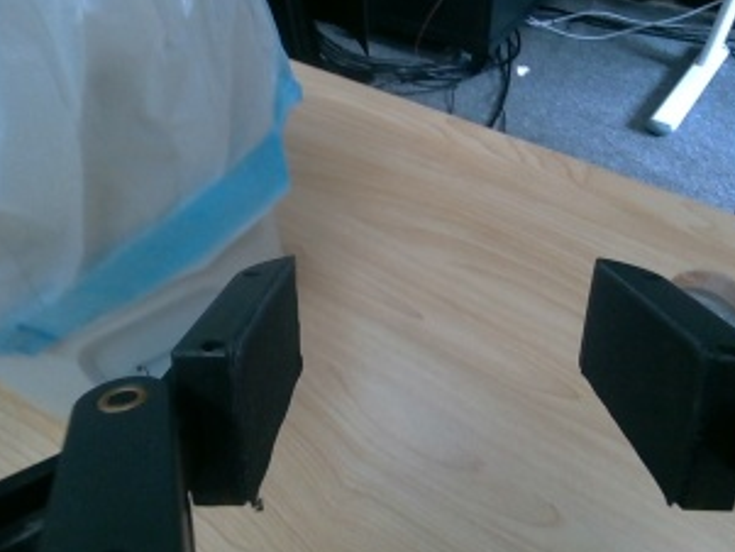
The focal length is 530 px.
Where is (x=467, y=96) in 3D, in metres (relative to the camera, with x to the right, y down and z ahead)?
(0.291, -0.521, 1.525)

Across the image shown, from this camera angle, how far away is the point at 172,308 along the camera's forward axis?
0.837ft

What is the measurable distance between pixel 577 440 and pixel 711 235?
0.183 meters

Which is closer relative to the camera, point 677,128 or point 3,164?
point 3,164

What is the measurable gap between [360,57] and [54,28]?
1544mm

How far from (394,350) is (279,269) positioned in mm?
222

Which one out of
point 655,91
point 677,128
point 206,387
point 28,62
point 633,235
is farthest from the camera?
point 655,91

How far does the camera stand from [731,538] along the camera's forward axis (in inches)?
9.01

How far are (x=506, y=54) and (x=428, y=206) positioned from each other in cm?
146.8

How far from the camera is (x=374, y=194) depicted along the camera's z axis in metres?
0.397

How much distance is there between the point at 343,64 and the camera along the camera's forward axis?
5.146 feet

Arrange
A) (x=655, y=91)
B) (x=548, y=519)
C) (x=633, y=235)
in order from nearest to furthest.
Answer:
(x=548, y=519)
(x=633, y=235)
(x=655, y=91)

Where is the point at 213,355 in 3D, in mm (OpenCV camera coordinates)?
(-20, 10, 69)

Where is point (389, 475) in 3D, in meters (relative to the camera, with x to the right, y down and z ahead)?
(0.011, 0.098, 0.262)

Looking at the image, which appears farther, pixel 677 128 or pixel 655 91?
pixel 655 91

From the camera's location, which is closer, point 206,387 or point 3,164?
point 206,387

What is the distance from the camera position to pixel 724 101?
141.0 cm

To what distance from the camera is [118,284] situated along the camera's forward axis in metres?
0.216

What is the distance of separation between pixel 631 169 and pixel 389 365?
3.935 feet

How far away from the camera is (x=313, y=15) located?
4.779 feet

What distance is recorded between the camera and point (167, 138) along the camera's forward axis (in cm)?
18.8

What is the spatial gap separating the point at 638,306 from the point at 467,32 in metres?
1.604

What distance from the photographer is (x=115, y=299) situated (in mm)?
221
